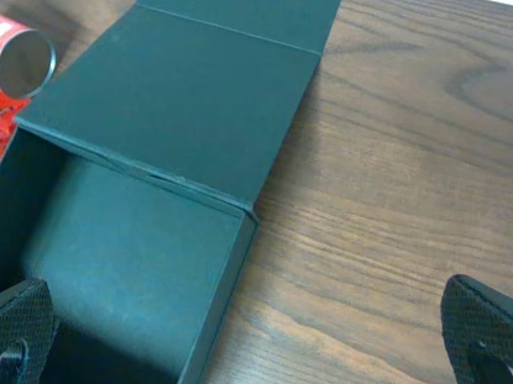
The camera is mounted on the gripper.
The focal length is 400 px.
Query: With respect to the gripper, is the box located at column 114, row 217 located on the left or on the right?
Result: I'd say left.
